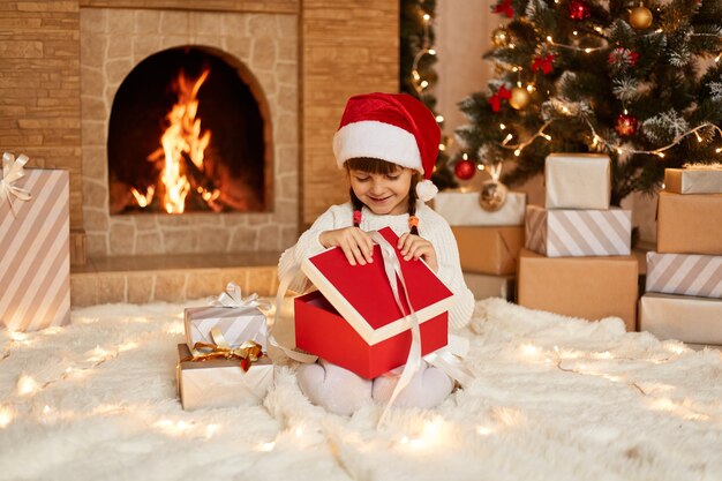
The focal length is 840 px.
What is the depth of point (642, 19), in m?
2.541
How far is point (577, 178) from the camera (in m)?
2.514
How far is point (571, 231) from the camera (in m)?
2.494
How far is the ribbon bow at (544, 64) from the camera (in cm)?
270.3
